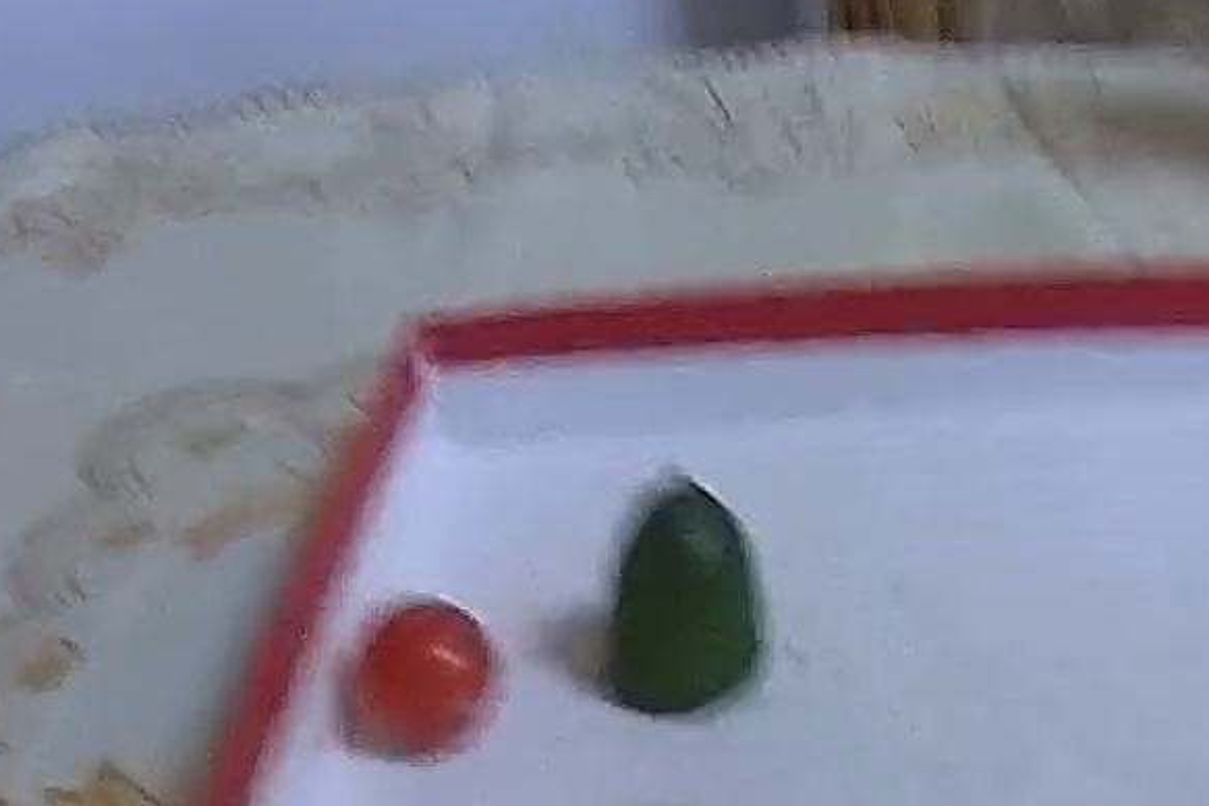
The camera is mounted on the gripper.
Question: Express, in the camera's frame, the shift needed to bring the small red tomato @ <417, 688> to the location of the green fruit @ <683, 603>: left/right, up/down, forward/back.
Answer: Right 4.6 centimeters, up 1.5 centimeters, forward 0.6 centimeters

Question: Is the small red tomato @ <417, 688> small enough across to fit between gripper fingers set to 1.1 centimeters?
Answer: No

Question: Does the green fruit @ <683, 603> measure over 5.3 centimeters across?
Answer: No

